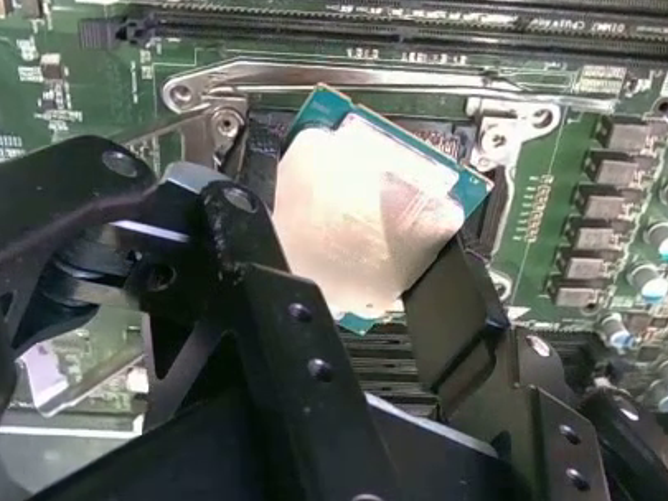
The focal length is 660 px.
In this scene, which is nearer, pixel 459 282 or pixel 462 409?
pixel 462 409

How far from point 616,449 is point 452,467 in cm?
3.8

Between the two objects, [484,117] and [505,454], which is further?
[484,117]

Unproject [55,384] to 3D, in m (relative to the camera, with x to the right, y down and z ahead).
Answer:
(-0.066, 0.032, 0.151)

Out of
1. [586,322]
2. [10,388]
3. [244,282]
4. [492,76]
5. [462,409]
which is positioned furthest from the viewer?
[586,322]

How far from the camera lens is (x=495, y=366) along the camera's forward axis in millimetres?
117

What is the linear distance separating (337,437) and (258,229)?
0.147 feet

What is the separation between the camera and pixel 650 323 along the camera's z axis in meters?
0.21

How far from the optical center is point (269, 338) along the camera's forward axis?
7.8 cm

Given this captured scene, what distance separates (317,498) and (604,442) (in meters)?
0.07

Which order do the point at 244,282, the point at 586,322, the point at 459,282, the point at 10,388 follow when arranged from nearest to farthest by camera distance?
the point at 10,388, the point at 244,282, the point at 459,282, the point at 586,322

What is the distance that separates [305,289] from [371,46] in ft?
0.29

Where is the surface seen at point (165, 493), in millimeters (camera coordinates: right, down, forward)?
(-16, 23, 62)

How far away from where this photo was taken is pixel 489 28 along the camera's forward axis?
0.521ft

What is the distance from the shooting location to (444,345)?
13.4 centimetres

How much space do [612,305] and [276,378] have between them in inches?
6.51

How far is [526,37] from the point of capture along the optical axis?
0.16m

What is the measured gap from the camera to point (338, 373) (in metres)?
0.08

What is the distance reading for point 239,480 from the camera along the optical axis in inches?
2.64

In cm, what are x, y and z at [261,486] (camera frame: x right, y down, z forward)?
(-0.8, 2.5, 6.8)

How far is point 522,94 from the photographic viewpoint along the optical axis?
169mm

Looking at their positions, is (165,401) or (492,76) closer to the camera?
(165,401)

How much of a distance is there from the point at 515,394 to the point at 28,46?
0.453 feet
